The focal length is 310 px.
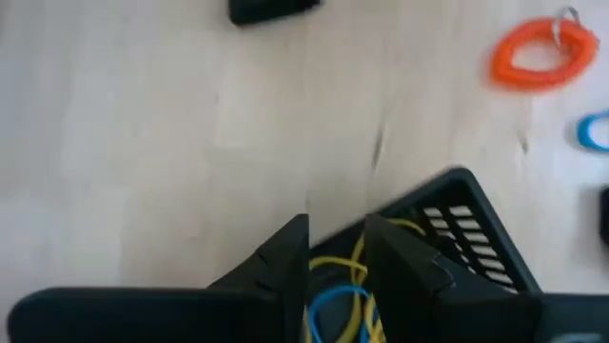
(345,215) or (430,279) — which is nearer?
(430,279)

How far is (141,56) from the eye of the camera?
7.40 inches

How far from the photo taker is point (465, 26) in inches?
7.39

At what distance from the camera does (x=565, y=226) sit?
180mm

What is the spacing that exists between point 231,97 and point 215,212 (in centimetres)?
7.0

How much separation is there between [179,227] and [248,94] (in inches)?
3.51

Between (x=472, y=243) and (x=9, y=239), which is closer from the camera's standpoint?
(x=472, y=243)

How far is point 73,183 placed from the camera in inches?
7.23

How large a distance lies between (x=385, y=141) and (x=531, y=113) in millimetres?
90

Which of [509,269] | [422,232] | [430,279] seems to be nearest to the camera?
[430,279]

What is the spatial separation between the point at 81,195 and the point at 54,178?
0.77 inches

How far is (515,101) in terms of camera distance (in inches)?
7.27

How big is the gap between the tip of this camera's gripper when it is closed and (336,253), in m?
0.07

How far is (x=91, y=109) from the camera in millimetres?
186

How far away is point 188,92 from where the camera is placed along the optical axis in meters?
0.19

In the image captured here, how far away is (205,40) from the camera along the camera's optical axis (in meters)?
0.19

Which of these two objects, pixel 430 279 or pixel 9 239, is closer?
pixel 430 279

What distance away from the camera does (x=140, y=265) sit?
0.593ft

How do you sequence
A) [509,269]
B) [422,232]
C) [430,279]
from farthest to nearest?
[422,232], [509,269], [430,279]

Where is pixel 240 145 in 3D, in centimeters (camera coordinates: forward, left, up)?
(18.4, 4.0, 1.7)

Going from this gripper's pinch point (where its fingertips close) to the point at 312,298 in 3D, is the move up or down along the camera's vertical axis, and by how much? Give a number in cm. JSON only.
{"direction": "down", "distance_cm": 5.0}

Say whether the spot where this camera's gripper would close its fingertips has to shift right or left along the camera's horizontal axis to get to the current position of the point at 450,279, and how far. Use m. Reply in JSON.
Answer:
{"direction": "right", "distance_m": 0.019}

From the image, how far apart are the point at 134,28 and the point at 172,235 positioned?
0.426 feet

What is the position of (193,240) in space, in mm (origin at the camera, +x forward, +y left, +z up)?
(181, 67, -39)

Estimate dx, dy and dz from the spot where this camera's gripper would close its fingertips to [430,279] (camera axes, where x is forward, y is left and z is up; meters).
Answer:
(-0.047, -0.015, -0.002)

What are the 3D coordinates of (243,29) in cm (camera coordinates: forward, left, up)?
(18.8, 3.9, 8.9)

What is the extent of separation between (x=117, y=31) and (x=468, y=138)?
0.736 ft
